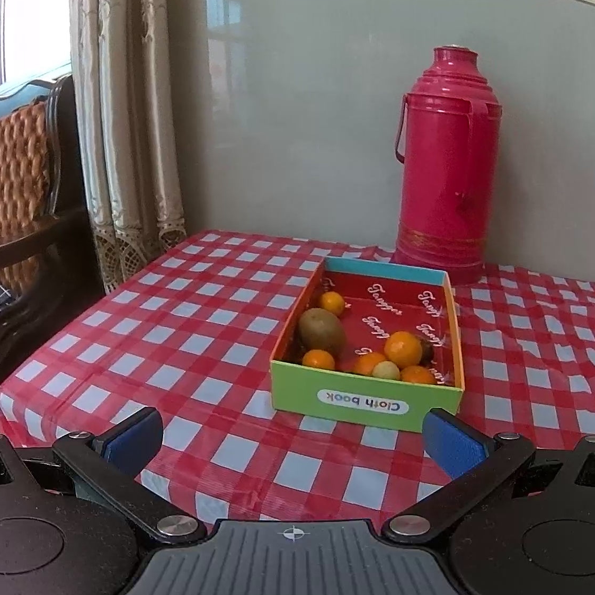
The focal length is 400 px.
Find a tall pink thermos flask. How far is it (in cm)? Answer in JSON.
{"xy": [444, 162], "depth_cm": 49.0}
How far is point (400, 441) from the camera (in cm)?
32.6
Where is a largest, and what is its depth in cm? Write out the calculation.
Position in the image: (403, 348)
Edges: (388, 337), (420, 361)
Span in pixels = √((420 − 388)² + (361 − 337)²) = 40 px
Physical span ≈ 4.0 cm
Depth = focal length × physical span / span in pixels = 400 × 4.0 / 40 = 40.0 cm
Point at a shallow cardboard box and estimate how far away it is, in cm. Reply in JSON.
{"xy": [366, 403], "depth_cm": 32.7}
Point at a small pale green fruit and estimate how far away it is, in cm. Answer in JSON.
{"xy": [385, 371], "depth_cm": 34.3}
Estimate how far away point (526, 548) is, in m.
0.05
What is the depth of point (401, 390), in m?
0.31
